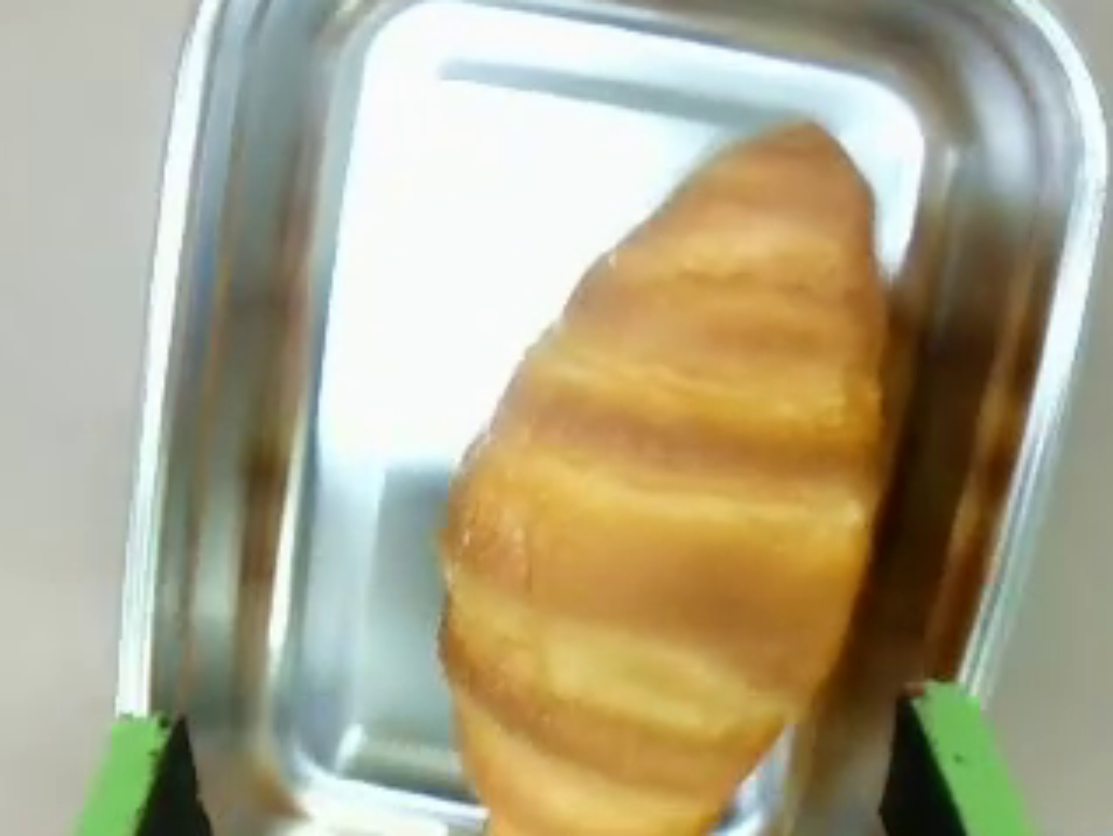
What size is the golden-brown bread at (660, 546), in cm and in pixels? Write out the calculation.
Actual span ≈ 12.7 cm
Edge pixels: (487, 835), (871, 197)
Span in the image = √((871 - 487)² + (835 - 197)²) = 745 px
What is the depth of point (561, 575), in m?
0.189
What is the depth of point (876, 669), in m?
0.214
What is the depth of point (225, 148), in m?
0.178
